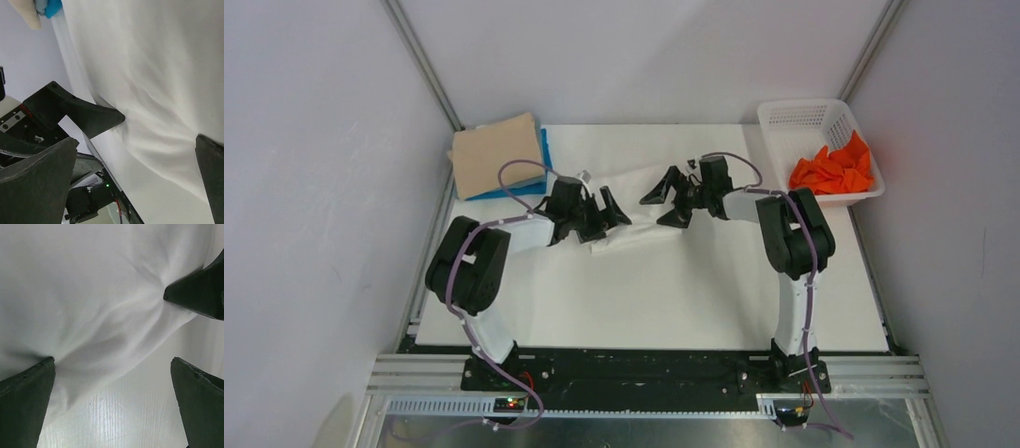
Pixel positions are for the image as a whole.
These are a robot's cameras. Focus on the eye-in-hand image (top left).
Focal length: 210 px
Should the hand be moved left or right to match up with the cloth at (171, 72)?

Right.

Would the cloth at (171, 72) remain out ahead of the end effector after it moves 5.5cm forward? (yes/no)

No.

